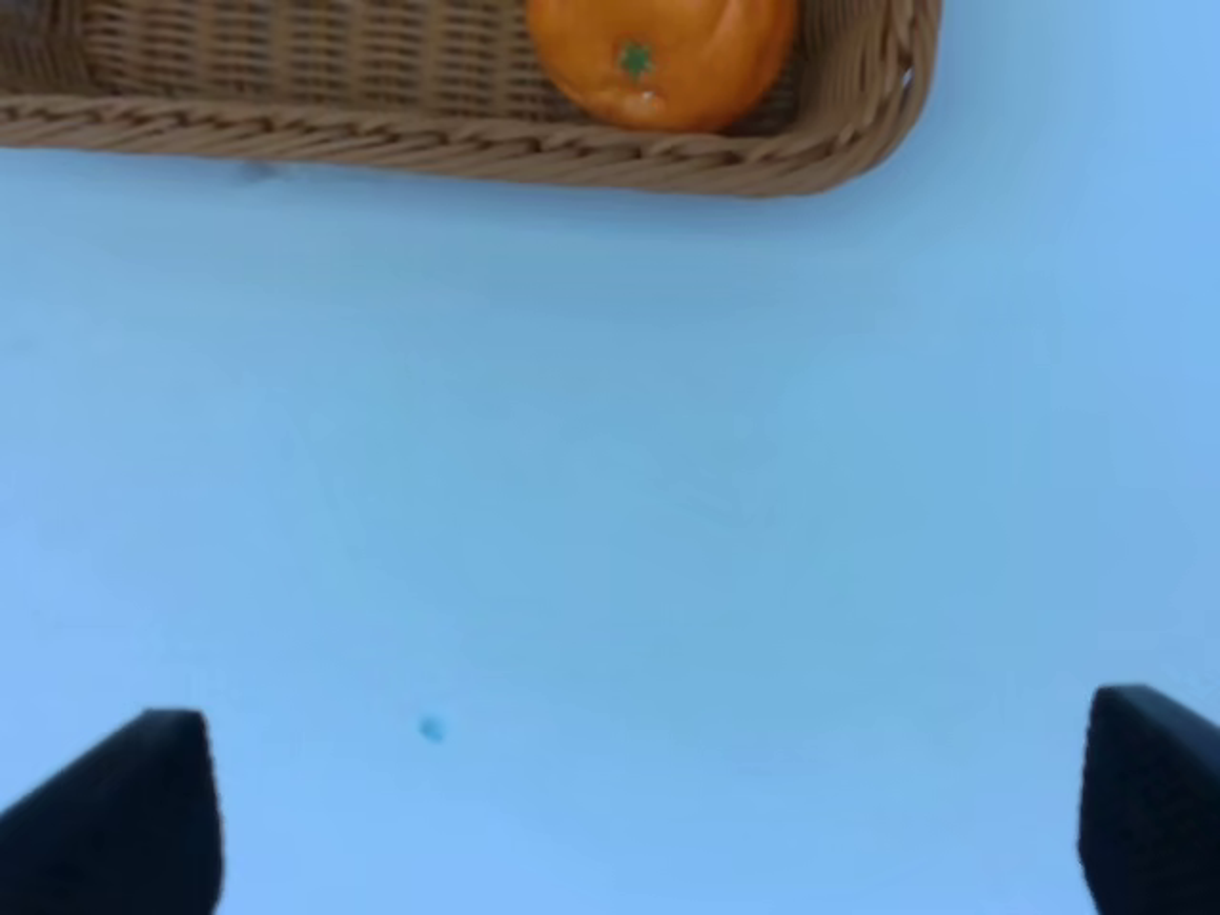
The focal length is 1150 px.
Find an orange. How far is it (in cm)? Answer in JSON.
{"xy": [656, 46], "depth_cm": 33.3}
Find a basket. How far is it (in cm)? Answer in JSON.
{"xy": [477, 153], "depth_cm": 33.4}
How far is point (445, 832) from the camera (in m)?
0.362
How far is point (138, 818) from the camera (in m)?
0.101
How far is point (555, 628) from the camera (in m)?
0.368
